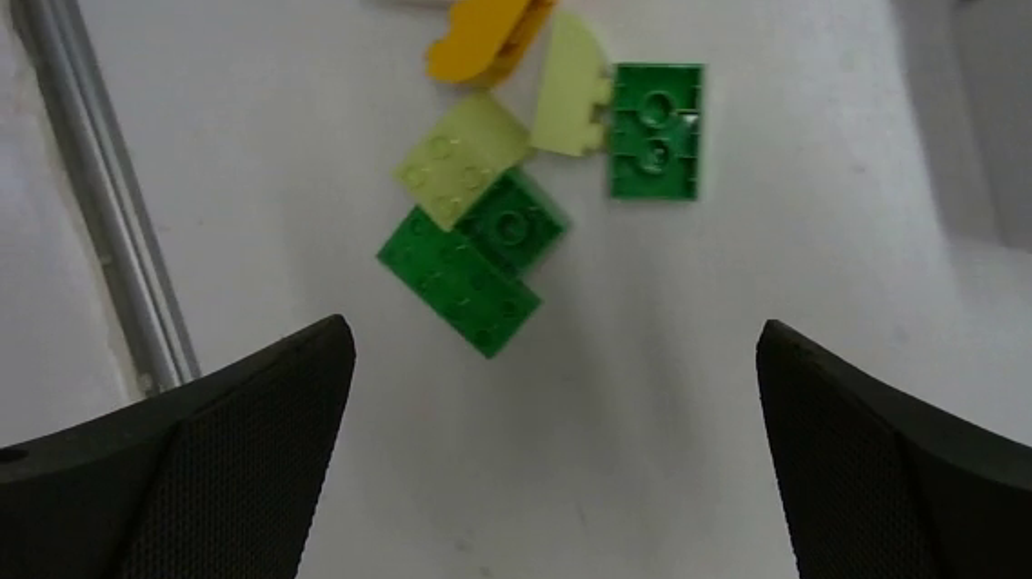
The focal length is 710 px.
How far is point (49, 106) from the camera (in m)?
0.31
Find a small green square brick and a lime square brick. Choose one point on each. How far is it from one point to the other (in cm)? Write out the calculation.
Small green square brick: at (482, 302), depth ≈ 28.3 cm
Lime square brick: at (449, 169), depth ≈ 26.9 cm
Offset across the image ≈ 5.2 cm
Depth offset = 28.3 − 26.9 = 1.4 cm
Distance = √(offset across the image² + depth offset²) = √(5.2² + 1.4²) = 5.4 cm
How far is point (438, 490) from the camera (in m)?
0.31
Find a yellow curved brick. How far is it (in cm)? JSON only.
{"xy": [495, 24], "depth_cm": 24.6}
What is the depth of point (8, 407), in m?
0.34
